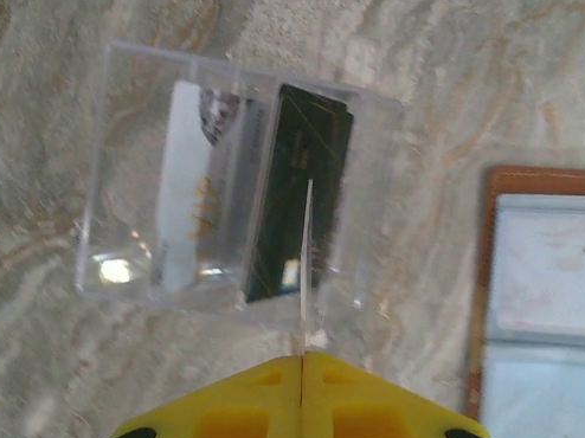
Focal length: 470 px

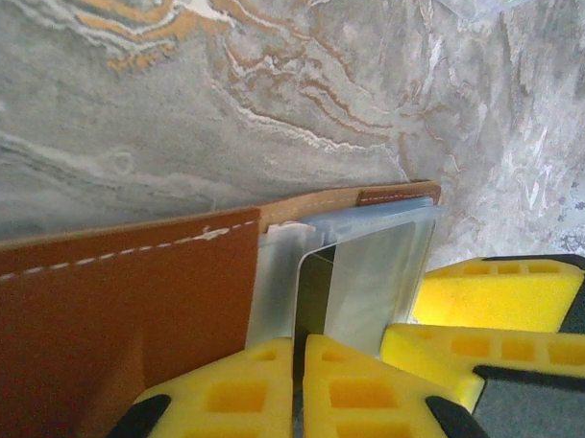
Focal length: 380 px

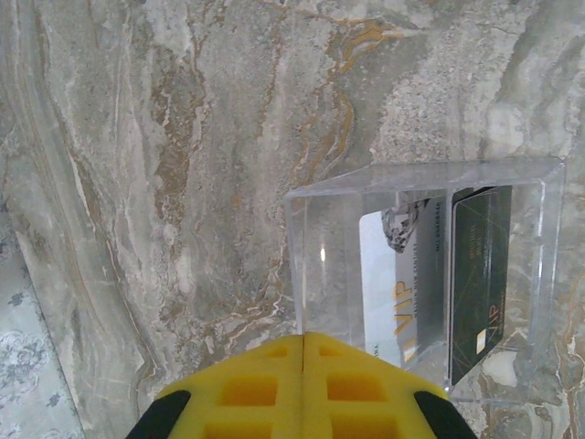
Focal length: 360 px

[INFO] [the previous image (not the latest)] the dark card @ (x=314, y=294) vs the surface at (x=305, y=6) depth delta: 0.024 metres
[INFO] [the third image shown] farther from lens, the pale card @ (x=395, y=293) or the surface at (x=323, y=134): The surface at (x=323, y=134)
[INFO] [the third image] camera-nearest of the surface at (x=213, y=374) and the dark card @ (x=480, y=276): The surface at (x=213, y=374)
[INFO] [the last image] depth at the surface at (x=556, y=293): 0.183 metres
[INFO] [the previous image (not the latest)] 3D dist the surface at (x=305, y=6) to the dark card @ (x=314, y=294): 0.066 metres
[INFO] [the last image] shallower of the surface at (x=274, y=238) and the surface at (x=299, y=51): The surface at (x=299, y=51)
